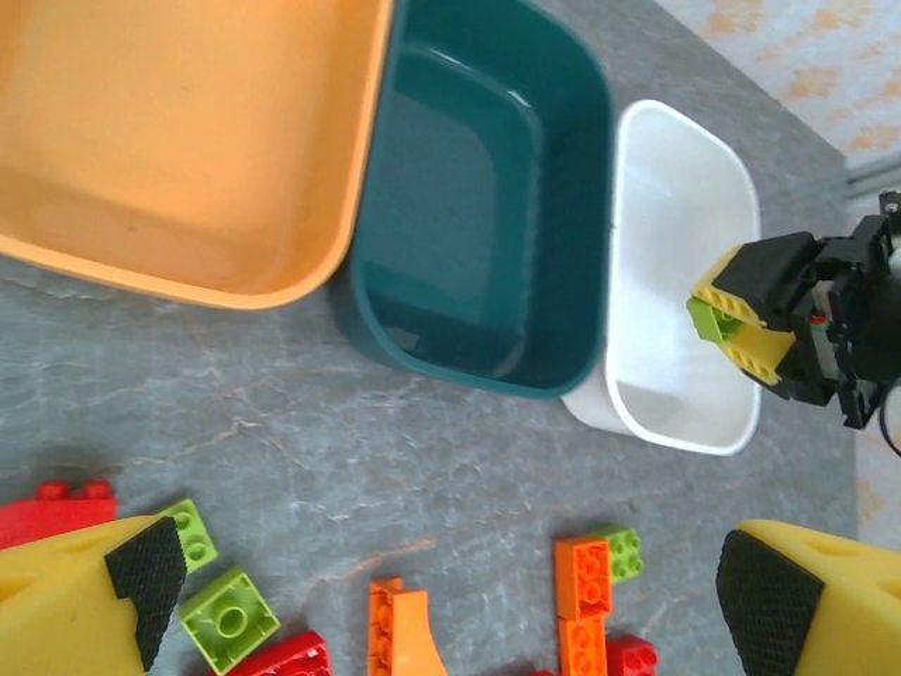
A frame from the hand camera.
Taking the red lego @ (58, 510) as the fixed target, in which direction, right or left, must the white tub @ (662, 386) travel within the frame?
Left
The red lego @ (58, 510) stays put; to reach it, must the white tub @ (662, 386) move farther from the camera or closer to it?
Closer
